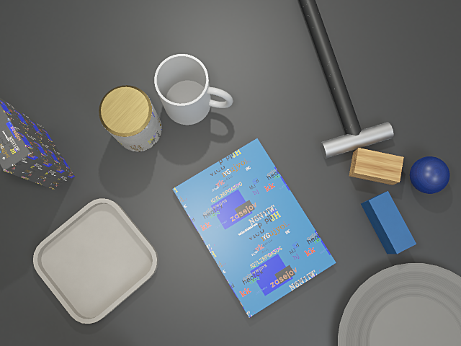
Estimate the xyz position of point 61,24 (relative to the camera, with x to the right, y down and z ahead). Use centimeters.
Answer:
(-27.9, -24.6, 83.6)

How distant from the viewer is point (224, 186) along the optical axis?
2.546ft

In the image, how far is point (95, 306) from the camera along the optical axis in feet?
2.495

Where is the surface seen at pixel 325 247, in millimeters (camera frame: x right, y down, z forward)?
(144, 112, 761)

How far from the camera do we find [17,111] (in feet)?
2.291

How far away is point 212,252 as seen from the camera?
0.760 m

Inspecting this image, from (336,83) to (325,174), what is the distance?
0.143 metres

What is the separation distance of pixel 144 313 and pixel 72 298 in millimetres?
111

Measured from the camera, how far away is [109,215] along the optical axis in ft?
2.566

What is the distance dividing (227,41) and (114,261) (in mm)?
395

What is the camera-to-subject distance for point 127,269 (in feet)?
2.524

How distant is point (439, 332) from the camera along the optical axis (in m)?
0.754

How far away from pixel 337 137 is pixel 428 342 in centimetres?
33.5

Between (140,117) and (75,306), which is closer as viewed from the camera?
(140,117)

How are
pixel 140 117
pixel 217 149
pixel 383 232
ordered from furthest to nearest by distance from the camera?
pixel 217 149 > pixel 383 232 > pixel 140 117

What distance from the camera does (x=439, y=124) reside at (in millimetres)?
810

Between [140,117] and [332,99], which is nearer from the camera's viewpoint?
[140,117]
